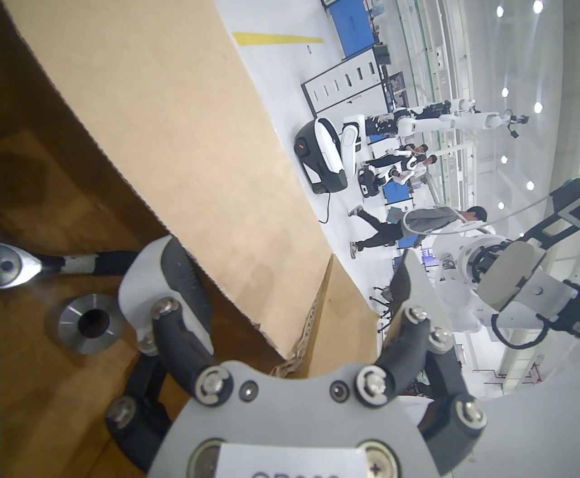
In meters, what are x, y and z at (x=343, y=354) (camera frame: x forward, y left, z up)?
(0.185, -0.040, -0.100)

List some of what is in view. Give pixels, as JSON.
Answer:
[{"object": "short steel cylinder", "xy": [89, 322]}]

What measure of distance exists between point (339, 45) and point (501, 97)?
409.7cm

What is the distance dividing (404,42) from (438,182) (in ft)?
12.629

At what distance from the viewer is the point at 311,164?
2.015 m

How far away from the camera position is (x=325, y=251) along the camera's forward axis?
220 millimetres

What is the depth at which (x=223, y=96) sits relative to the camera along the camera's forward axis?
0.434 ft

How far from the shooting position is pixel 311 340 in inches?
6.54

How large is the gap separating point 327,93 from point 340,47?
3506 mm

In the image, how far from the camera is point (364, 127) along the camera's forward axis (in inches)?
73.34

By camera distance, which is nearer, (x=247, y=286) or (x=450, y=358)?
(x=450, y=358)

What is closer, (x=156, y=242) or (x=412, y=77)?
(x=156, y=242)

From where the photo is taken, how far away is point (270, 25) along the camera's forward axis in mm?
2093

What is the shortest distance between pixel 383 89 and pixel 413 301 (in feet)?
9.387

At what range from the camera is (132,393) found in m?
0.070

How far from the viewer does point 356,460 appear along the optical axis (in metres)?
0.044

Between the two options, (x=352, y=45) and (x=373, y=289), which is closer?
(x=373, y=289)

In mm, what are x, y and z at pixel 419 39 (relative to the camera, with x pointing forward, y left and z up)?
(4764, -2918, 4736)
